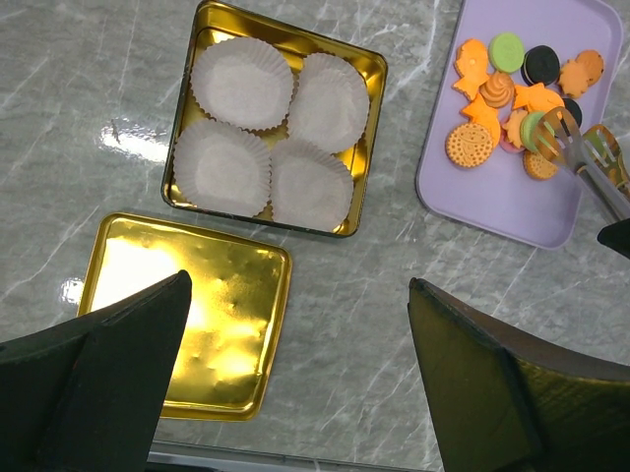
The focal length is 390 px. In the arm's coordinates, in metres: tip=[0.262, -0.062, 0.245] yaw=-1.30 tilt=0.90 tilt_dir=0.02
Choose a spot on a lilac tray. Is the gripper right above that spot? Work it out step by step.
Lilac tray: pixel (492, 197)
Spot straight below the gripper: (237, 252)
Offset right in the image ≈ 0.290 m
Offset up in the image ≈ 0.062 m
Image right, in the arm's axes = (cos(yaw), sin(yaw)) = (cos(-1.30), sin(-1.30)) = (0.267, -0.964)
Image up, in the arm's axes = (-sin(yaw), cos(yaw)) = (0.964, 0.267)
Move = offset right * image right + offset up * image up = 0.290 * (0.267, -0.964) + 0.062 * (0.964, 0.267) = (0.137, -0.263) m
Goal = tip + move = (0.262, -0.062) + (0.137, -0.263) = (0.399, -0.325) m
Distance to move = sqrt(0.137^2 + (-0.263)^2) = 0.297 m
Lined up (within 0.02 m)? 0.297 >= 0.02, so no
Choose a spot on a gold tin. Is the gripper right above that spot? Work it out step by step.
Gold tin: pixel (366, 118)
Spot straight below the gripper: (237, 252)
Offset right in the image ≈ 0.118 m
Offset up in the image ≈ 0.130 m
Image right, in the arm's axes = (cos(yaw), sin(yaw)) = (cos(-1.30), sin(-1.30)) = (0.267, -0.964)
Image up, in the arm's axes = (-sin(yaw), cos(yaw)) = (0.964, 0.267)
Move = offset right * image right + offset up * image up = 0.118 * (0.267, -0.964) + 0.130 * (0.964, 0.267) = (0.157, -0.079) m
Goal = tip + move = (0.262, -0.062) + (0.157, -0.079) = (0.419, -0.141) m
Distance to move = sqrt(0.157^2 + (-0.079)^2) = 0.176 m
Lined up (within 0.02 m)? 0.176 >= 0.02, so no
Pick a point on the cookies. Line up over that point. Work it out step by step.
Cookies: pixel (492, 98)
Spot straight below the gripper: (237, 252)
Offset right in the image ≈ 0.277 m
Offset up in the image ≈ 0.170 m
Image right, in the arm's axes = (cos(yaw), sin(yaw)) = (cos(-1.30), sin(-1.30)) = (0.267, -0.964)
Image up, in the arm's axes = (-sin(yaw), cos(yaw)) = (0.964, 0.267)
Move = offset right * image right + offset up * image up = 0.277 * (0.267, -0.964) + 0.170 * (0.964, 0.267) = (0.238, -0.222) m
Goal = tip + move = (0.262, -0.062) + (0.238, -0.222) = (0.500, -0.284) m
Distance to move = sqrt(0.238^2 + (-0.222)^2) = 0.325 m
Lined up before moving (within 0.02 m)? 0.325 >= 0.02, so no
